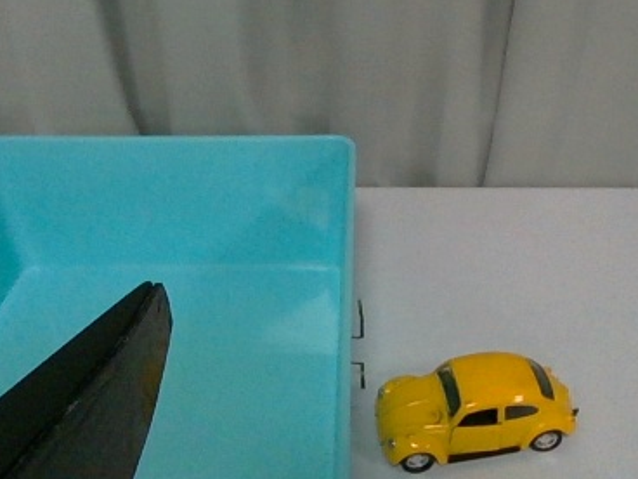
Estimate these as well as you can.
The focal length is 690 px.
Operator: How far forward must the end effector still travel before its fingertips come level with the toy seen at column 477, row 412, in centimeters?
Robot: 15.5 centimeters forward.
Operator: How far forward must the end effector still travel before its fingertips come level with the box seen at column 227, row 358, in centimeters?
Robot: 21.7 centimeters forward.
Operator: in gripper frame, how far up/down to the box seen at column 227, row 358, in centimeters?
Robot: The gripper should go 25.0 centimeters down.
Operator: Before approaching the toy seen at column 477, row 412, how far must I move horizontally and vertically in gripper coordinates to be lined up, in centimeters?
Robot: Move the gripper 4.3 centimeters to the right and 22.1 centimeters down.
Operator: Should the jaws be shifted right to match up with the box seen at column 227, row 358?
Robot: no
